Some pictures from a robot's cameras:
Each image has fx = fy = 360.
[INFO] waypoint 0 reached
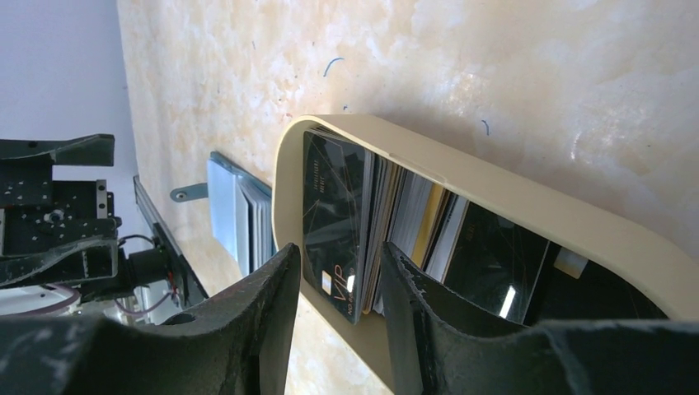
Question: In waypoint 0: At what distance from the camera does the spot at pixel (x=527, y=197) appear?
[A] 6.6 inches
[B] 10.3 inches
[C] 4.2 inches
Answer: C

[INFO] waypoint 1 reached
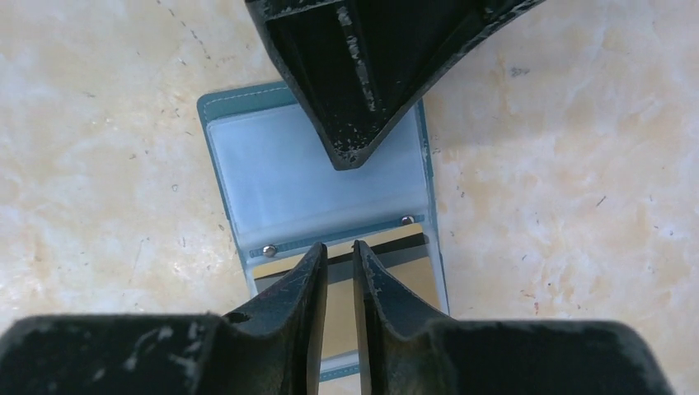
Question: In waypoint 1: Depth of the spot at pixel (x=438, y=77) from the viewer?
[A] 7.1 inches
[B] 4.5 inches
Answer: B

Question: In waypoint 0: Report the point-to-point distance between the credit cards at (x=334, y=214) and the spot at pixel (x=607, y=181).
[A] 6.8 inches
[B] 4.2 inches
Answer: B

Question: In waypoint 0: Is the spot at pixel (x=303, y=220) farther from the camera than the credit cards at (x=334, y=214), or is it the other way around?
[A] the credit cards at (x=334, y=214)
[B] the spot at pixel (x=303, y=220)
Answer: B

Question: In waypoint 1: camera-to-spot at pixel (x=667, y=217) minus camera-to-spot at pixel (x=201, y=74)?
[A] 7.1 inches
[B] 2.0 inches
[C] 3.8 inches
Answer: B

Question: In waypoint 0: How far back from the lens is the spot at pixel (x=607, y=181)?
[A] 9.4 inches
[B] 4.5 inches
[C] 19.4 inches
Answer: B

